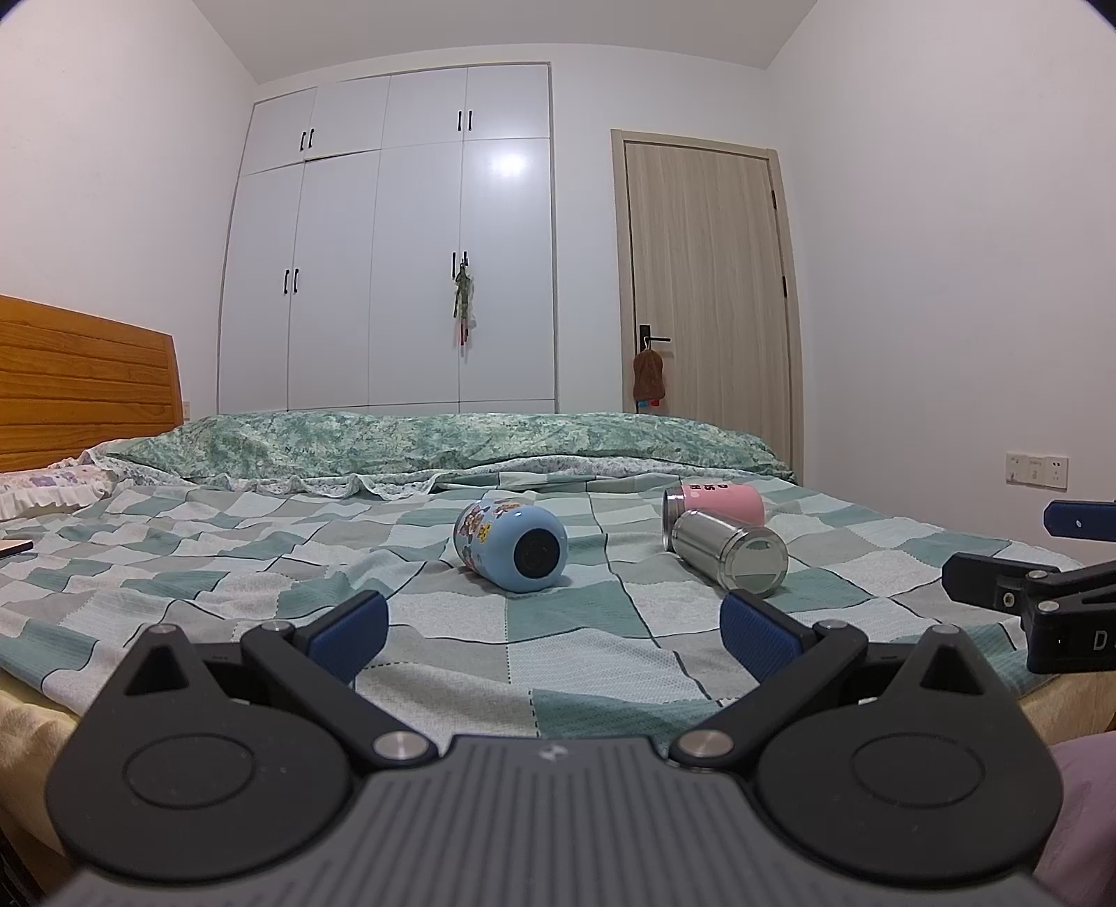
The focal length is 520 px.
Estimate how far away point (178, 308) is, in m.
1.84
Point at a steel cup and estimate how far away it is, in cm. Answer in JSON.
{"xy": [725, 552], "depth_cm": 41.0}
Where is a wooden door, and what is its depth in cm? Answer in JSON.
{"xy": [704, 294], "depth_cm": 232.8}
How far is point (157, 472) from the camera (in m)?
1.02
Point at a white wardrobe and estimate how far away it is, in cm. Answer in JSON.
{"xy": [390, 245], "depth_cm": 223.3}
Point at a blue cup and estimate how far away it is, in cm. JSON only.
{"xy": [513, 548], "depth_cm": 44.6}
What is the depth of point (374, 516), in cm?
83.2
